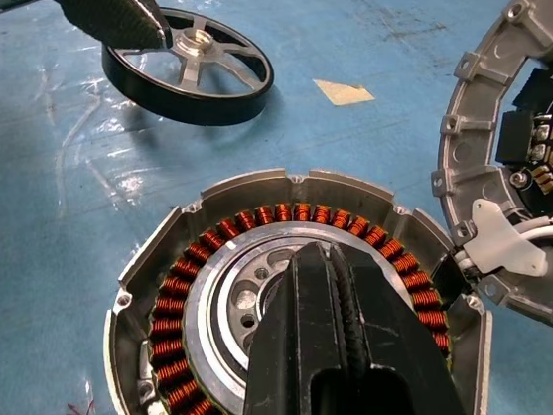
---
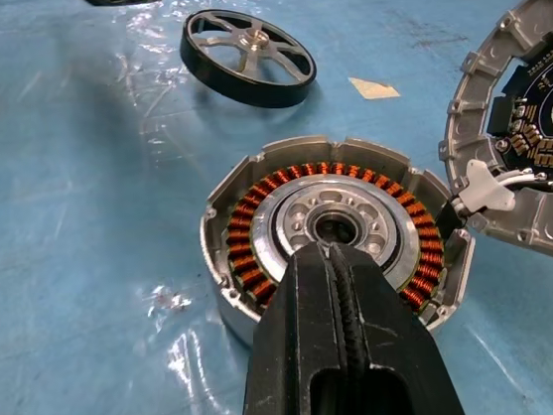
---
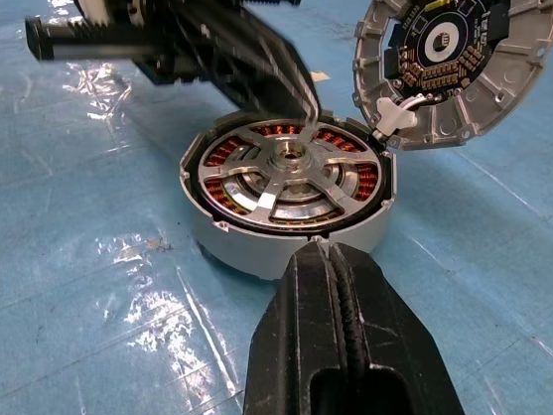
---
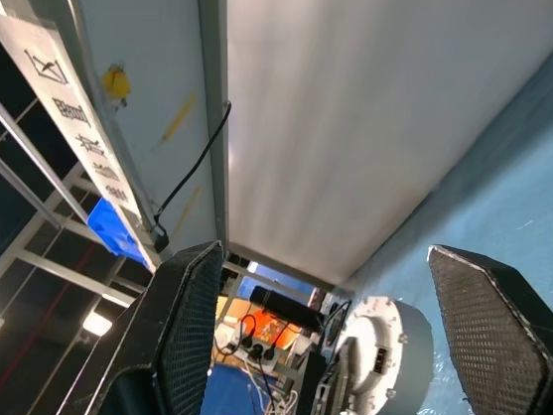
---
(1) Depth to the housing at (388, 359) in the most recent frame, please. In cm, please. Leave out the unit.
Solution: 25.3
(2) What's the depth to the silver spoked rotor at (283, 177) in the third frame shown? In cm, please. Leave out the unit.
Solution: 16.3
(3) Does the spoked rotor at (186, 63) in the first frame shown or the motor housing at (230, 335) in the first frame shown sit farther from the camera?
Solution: spoked rotor
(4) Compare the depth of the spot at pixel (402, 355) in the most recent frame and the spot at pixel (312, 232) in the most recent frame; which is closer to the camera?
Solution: spot at pixel (402, 355) in the most recent frame
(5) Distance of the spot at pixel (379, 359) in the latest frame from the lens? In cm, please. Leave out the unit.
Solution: 25.3
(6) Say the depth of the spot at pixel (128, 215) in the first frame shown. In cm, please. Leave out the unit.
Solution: 15.5
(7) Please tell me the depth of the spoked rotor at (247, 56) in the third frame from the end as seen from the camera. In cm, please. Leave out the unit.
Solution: 22.6
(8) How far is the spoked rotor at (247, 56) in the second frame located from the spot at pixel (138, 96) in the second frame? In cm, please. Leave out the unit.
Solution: 7.1
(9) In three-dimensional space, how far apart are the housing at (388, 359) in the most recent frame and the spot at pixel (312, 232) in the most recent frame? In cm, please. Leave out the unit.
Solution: 73.0
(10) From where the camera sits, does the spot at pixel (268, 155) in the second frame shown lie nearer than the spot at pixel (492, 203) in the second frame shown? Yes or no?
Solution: no
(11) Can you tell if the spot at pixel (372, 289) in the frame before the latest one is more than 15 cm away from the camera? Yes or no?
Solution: no
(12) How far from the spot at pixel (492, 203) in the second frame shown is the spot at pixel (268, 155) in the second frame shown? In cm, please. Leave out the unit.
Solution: 8.3
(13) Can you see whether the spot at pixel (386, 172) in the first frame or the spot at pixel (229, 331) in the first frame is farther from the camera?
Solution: spot at pixel (386, 172) in the first frame
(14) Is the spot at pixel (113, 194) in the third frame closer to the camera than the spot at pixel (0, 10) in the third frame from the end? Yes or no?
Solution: yes
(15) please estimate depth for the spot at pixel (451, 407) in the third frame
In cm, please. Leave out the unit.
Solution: 5.6
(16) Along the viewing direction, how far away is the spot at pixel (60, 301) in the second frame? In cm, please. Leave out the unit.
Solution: 14.7
